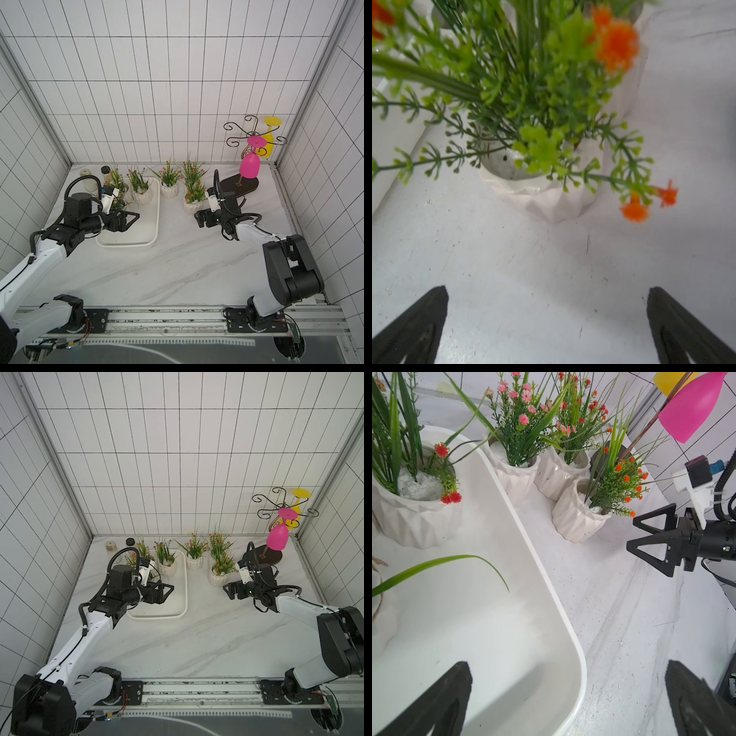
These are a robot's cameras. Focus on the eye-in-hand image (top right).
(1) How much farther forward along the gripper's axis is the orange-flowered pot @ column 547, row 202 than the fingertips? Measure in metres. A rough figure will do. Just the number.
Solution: 0.04
